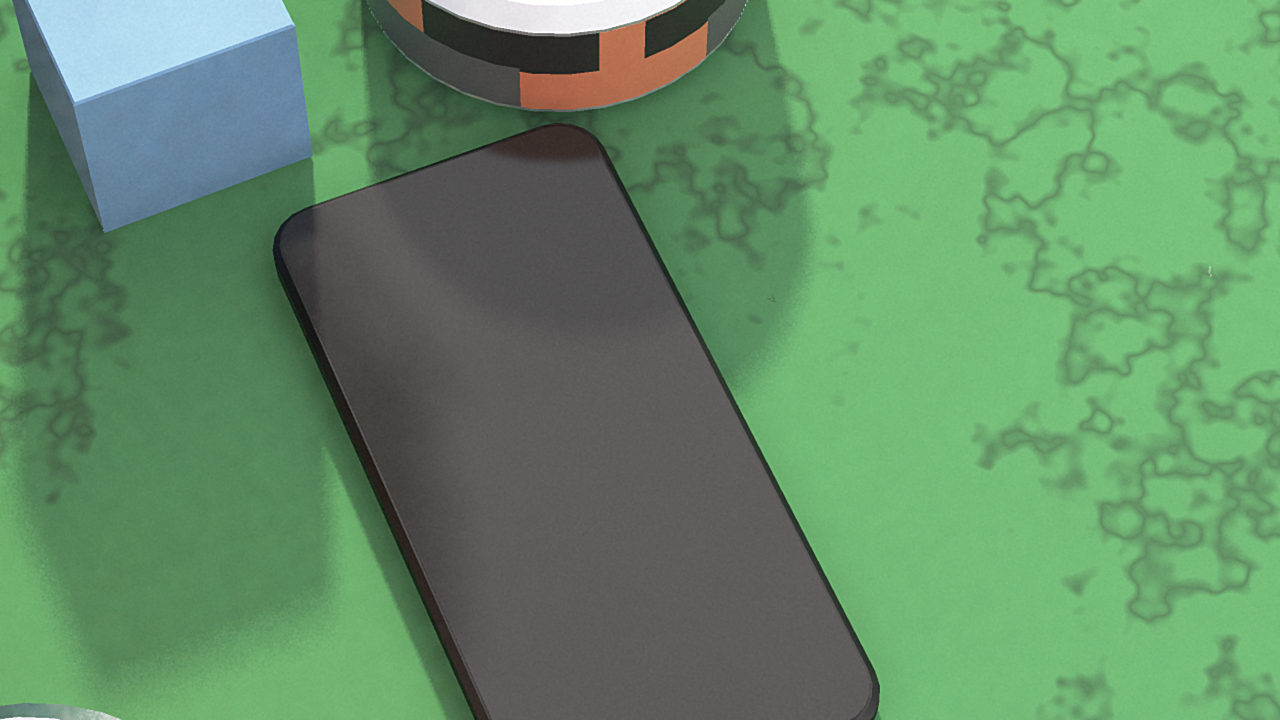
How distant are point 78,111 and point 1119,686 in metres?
0.224

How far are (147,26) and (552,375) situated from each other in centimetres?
10.3

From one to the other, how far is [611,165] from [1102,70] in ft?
0.351

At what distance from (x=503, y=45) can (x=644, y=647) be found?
0.422 feet

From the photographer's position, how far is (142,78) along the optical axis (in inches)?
23.67

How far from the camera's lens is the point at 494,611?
586 mm

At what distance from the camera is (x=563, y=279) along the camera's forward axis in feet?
2.044

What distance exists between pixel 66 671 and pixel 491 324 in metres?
0.106

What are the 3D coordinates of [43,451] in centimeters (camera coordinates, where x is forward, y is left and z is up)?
(61.1, 11.5, -1.8)

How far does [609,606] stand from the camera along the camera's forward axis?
587 millimetres

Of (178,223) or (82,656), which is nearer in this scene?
(82,656)

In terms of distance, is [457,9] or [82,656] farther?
[457,9]

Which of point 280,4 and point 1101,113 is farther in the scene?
point 1101,113

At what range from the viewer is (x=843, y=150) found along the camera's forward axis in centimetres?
64.9

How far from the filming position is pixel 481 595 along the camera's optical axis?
0.587m

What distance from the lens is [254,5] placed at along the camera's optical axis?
24.02 inches

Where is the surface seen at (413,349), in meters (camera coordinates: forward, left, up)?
(0.614, 0.044, 0.002)

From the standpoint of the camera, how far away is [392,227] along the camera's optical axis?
0.629 m

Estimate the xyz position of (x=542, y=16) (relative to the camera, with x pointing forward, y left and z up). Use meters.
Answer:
(0.624, 0.019, 0.068)

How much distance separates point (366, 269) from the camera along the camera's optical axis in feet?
2.046
